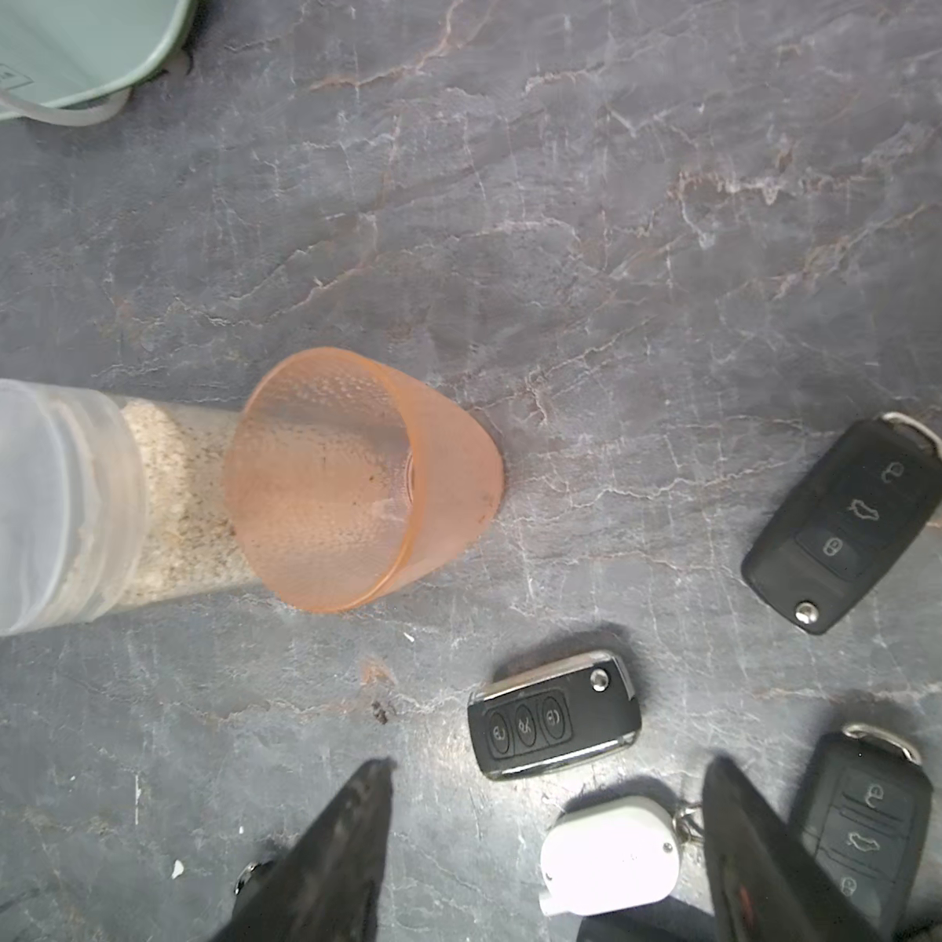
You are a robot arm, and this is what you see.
**Question:** Is the gripper lined up with the black car key at (848, 521) to within 2 in?
**Answer:** Nope.

**Question:** The black car key at (848, 521): still ahead of the fingertips after they advance 2 in in the direction they face?
**Answer:** Yep.

